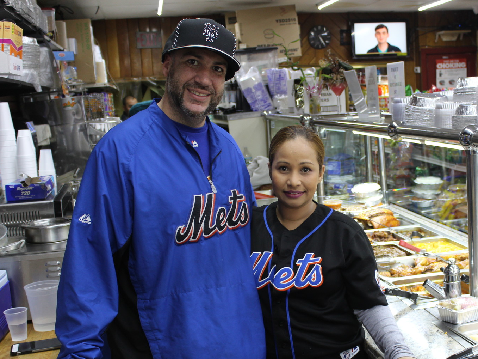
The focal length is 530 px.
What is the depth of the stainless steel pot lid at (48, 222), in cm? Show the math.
Edges: (20, 224), (70, 221)
Actual size ≈ 23.9 cm
Size in the image = √((70 - 20)² + (224 - 221)²) = 50 px
Depth = focal length × actual size / size in the image = 530 × 23.9 / 50 = 253.3 cm
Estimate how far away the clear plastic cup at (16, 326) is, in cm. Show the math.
Edges: (15, 307), (15, 341)
Actual size ≈ 13.6 cm
Size in the image = 341 - 307 = 34 px
Depth = focal length × actual size / size in the image = 530 × 13.6 / 34 = 212.0 cm
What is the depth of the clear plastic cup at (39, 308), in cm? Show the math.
Edges: (42, 280), (42, 331)
Actual size ≈ 20.9 cm
Size in the image = 331 - 280 = 51 px
Depth = focal length × actual size / size in the image = 530 × 20.9 / 51 = 217.2 cm
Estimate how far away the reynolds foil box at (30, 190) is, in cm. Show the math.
Edges: (4, 191), (54, 186)
Actual size ≈ 26.5 cm
Size in the image = √((54 - 4)² + (191 - 186)²) = 50 px
Depth = focal length × actual size / size in the image = 530 × 26.5 / 50 = 280.9 cm
